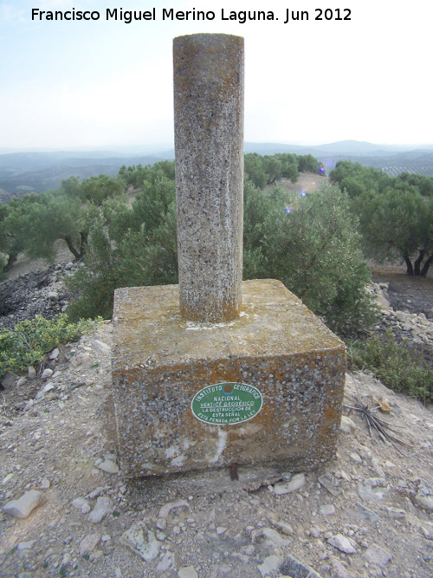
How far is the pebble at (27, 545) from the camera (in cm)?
288.9
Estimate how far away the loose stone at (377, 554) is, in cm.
283.4
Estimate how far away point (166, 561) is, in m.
2.76
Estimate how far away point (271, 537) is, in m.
2.94
